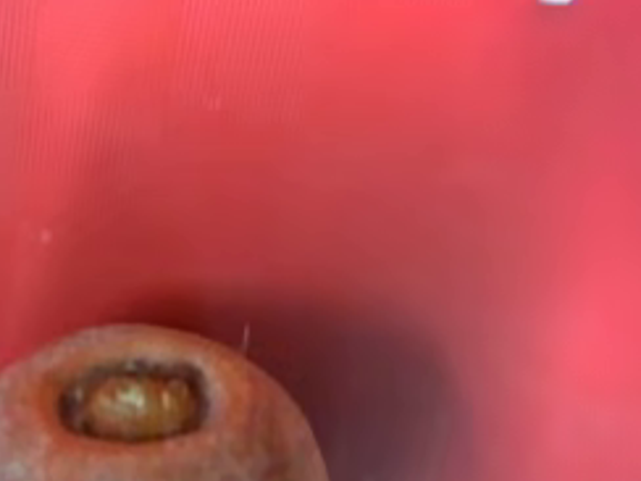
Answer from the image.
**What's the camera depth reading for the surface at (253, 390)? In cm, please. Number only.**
7.4

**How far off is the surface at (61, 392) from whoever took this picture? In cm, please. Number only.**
7.1

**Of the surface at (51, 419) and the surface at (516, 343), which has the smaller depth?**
surface at (51, 419)

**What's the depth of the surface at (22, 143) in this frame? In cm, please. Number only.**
7.6

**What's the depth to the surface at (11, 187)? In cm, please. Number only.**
7.7

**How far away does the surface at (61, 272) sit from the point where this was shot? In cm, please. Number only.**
8.1

